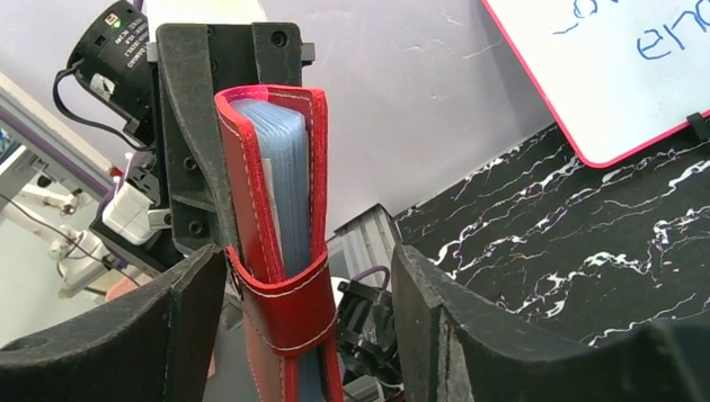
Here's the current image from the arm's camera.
distance the spot at 651,313 and the spot at 491,286
In centimetres, please.
=> About 17.5 cm
Where along the depth axis is the spot at 651,313, counting from the camera? In centimetres, please.
=> About 49.3 cm
How big is the depth gap between the spot at 559,85 and the spot at 222,282? In centimetres, please.
=> About 47.9 cm
How distant is the spot at 559,85 from the spot at 372,268? In centimetres, please.
=> About 35.9 cm
What is the distance between the camera and the spot at 491,286? In centimetres, please.
=> About 61.8 cm
